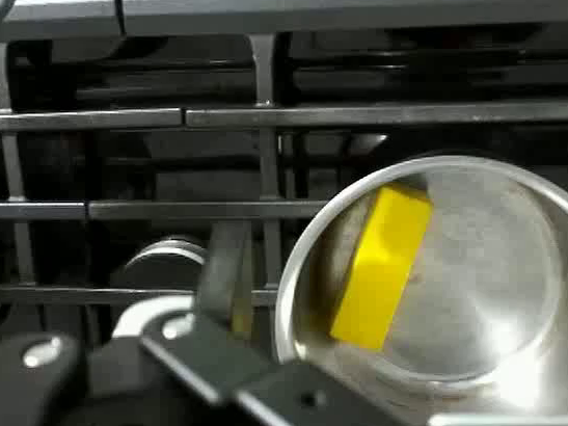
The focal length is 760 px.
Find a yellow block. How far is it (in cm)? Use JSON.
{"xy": [383, 267], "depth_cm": 37.9}
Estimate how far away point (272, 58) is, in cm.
40.5
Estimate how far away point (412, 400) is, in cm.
40.5
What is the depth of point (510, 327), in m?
0.409
